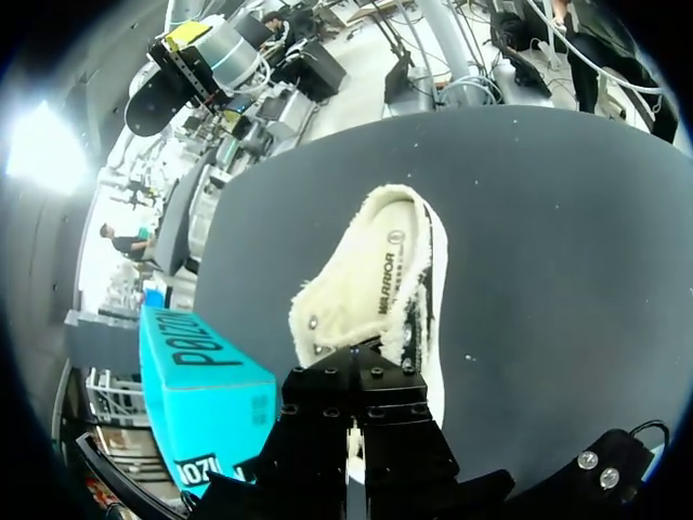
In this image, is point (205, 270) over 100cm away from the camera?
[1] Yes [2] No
[2]
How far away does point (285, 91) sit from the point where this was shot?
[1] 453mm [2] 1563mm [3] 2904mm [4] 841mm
[2]
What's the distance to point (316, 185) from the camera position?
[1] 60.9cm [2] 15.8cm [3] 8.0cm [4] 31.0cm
[4]
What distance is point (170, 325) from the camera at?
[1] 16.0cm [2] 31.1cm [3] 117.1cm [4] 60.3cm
[2]
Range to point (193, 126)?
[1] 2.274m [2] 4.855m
[1]
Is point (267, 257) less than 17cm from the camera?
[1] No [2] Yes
[1]
